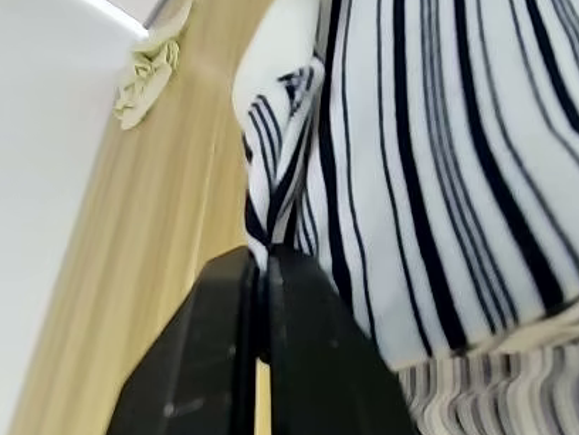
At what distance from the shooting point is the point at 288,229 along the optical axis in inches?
3.73

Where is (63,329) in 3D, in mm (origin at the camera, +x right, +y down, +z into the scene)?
(-314, 154, 576)

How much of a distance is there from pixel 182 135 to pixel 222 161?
12.8 cm

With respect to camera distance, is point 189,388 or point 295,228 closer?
point 189,388

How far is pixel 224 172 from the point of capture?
0.383m

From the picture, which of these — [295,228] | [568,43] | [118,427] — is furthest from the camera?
[568,43]

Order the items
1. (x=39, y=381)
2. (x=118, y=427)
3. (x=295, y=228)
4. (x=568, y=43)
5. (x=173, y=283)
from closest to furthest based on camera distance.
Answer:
(x=118, y=427), (x=295, y=228), (x=568, y=43), (x=173, y=283), (x=39, y=381)

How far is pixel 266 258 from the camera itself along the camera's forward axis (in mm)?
89

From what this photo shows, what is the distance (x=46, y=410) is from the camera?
51.1 centimetres

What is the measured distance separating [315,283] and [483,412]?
0.346ft

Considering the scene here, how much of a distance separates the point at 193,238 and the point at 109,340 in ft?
0.527

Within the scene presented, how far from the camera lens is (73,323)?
0.552 metres

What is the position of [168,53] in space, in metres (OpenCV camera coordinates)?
(-0.193, -0.261, 0.662)

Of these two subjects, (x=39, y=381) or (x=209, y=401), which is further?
(x=39, y=381)

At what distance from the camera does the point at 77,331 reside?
531mm

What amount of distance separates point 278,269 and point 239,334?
0.060 ft

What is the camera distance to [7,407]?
58.6cm

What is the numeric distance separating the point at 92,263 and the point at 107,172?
7.29 inches

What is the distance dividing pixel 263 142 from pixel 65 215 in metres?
0.709

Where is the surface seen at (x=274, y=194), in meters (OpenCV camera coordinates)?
(-0.003, -0.005, 0.096)

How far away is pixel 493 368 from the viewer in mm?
140

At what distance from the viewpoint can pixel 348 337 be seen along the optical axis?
0.066 m

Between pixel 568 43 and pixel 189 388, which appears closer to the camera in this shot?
pixel 189 388
